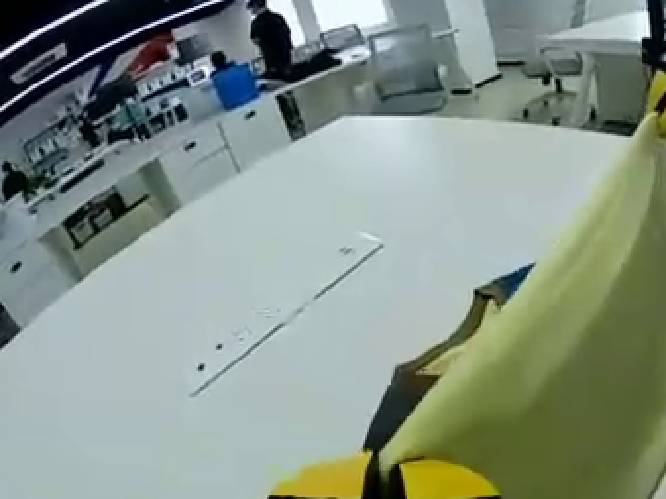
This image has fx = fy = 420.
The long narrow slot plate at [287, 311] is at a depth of 18.4 in.
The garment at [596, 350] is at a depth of 6.0 in.
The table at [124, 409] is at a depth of 16.4 in.
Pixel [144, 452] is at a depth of 13.8 in.
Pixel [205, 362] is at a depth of 17.3 in.
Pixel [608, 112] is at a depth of 95.3 in.
